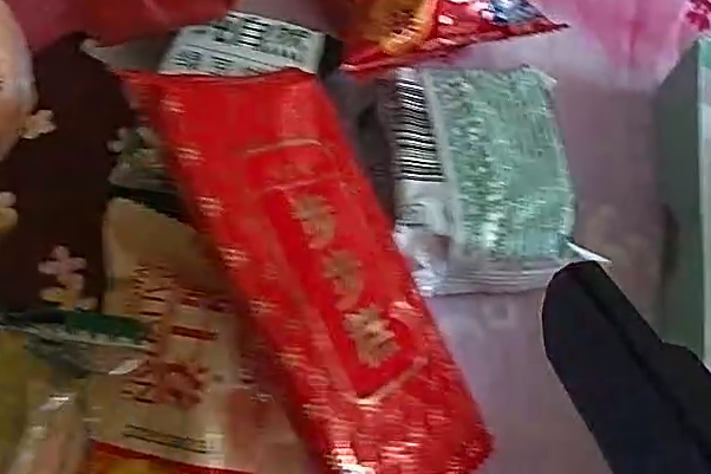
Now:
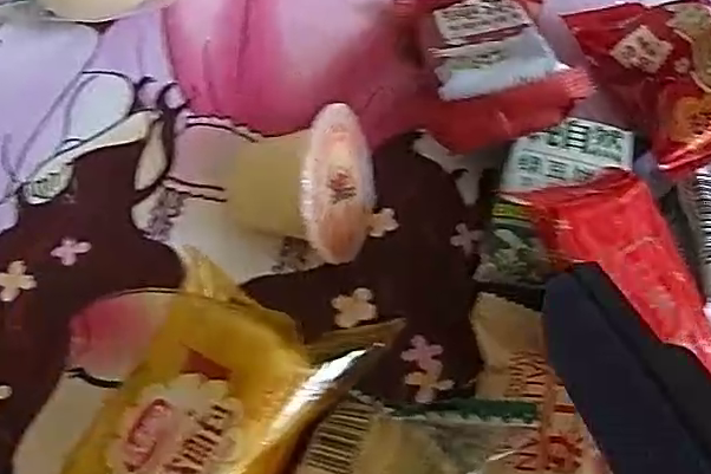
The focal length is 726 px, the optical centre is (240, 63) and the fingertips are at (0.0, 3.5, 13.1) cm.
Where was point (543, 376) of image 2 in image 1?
[166, 292]
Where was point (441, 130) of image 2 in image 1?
[92, 21]
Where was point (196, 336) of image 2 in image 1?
out of view
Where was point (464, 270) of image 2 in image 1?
[106, 172]
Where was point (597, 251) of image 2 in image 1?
[217, 143]
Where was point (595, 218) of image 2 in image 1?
[226, 108]
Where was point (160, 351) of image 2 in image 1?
out of view
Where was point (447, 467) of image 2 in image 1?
[35, 385]
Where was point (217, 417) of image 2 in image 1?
out of view
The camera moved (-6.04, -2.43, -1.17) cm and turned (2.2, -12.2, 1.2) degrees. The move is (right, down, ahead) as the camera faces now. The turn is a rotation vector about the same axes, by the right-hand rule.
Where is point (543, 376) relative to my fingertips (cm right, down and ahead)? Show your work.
In image 1: (166, 292)
Lens distortion: too large to triangulate
Depth by eye ≈ 16.1 cm
Right of the camera ≈ 7.7 cm
Down from the camera ≈ 8.0 cm
From the fingertips = (right, down, depth) - fingertips = (7.7, 8.0, 16.1) - (0.0, 3.5, 13.1) = (7.7, 4.5, 3.0) cm
Would closing now pinch that exact spot? no
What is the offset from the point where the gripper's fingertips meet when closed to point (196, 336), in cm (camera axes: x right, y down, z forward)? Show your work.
In image 1: out of view, so can't triangulate
Depth by eye ≈ 17.4 cm
Right of the camera ≈ -1.1 cm
Down from the camera ≈ 6.9 cm
From the fingertips = (right, down, depth) - fingertips = (-1.1, 6.9, 17.4) - (0.0, 3.5, 13.1) = (-1.1, 3.4, 4.3) cm
Would closing now pinch that exact spot? no
